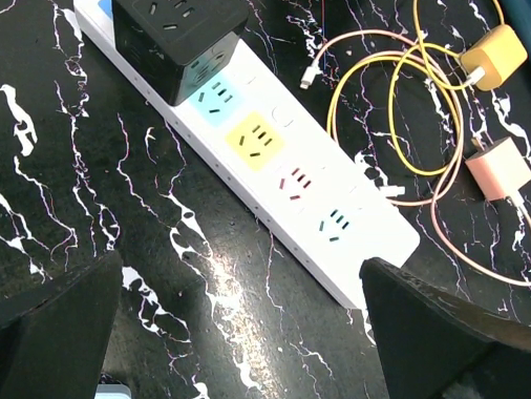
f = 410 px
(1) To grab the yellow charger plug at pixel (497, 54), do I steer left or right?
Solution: Right.
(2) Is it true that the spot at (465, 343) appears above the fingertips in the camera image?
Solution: No.
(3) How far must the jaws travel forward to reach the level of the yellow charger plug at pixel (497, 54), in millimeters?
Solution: ~266 mm.
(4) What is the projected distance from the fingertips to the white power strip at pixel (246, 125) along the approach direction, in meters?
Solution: ~0.154 m.
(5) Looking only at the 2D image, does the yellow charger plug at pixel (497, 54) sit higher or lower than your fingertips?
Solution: Higher.
